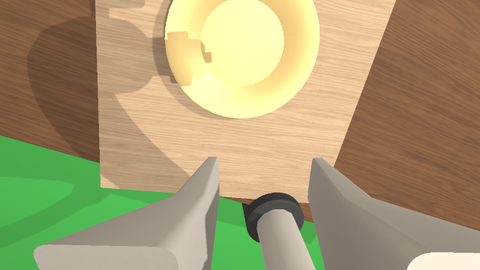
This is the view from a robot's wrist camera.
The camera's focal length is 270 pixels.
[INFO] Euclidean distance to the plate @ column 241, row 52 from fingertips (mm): 243
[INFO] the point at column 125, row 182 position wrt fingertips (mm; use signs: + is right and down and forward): -172, 163, 223
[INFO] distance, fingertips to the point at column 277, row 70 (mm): 249
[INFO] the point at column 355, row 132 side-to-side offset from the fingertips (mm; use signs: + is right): 148
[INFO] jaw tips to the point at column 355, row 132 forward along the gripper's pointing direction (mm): 270
